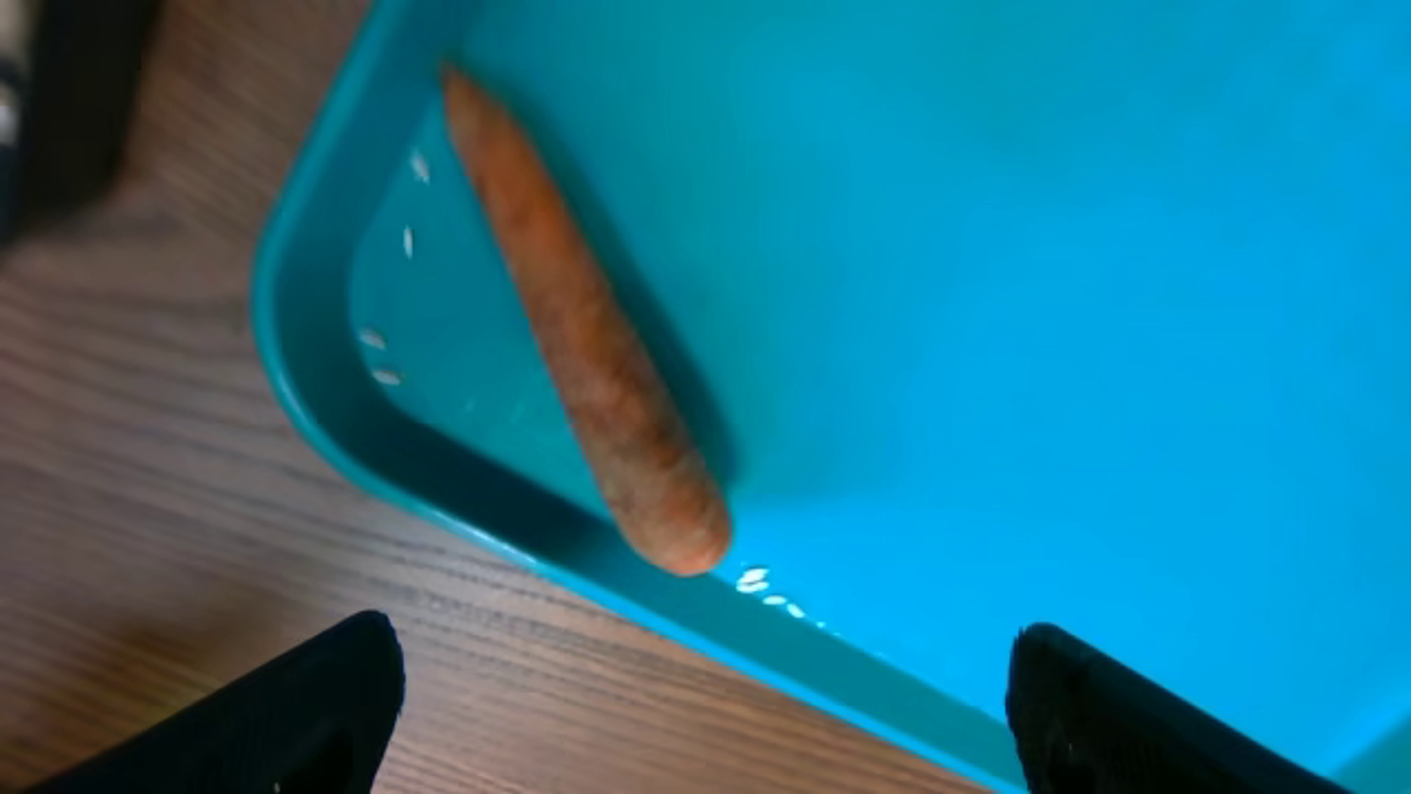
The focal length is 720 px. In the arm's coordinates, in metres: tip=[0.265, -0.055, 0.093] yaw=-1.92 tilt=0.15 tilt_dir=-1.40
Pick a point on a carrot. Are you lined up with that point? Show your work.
Carrot: at (653, 477)
Spot straight below the gripper: (664, 429)
Offset right in the picture ≈ -0.003 m
Offset up in the picture ≈ -0.011 m
Picture right, in the arm's axes = (cos(yaw), sin(yaw)) = (cos(-1.92), sin(-1.92)) = (-0.342, -0.940)
Picture up, in the arm's axes = (-sin(yaw), cos(yaw)) = (0.940, -0.342)
Move = offset right · picture right + offset up · picture up = -0.003 · (-0.342, -0.940) + (-0.011) · (0.940, -0.342) = (-0.009, 0.007) m
Goal = tip + move = (0.265, -0.055) + (-0.009, 0.007) = (0.256, -0.048) m
Length of the move = √((-0.009)² + 0.007²) = 0.011 m
Lined up (within 0.02 m)? 0.011 < 0.02, so yes
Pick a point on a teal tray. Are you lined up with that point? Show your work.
Teal tray: at (997, 230)
Spot straight below the gripper: (664, 429)
Offset right in the picture ≈ 0.083 m
Offset up in the picture ≈ 0.040 m
Picture right, in the arm's axes = (cos(yaw), sin(yaw)) = (cos(-1.92), sin(-1.92)) = (-0.342, -0.940)
Picture up, in the arm's axes = (-sin(yaw), cos(yaw)) = (0.940, -0.342)
Move = offset right · picture right + offset up · picture up = 0.083 · (-0.342, -0.940) + 0.040 · (0.940, -0.342) = (0.009, -0.092) m
Goal = tip + move = (0.265, -0.055) + (0.009, -0.092) = (0.274, -0.147) m
Length of the move = √(0.009² + (-0.092)²) = 0.092 m
Lined up (within 0.02 m)? 0.092 ≥ 0.02, so no
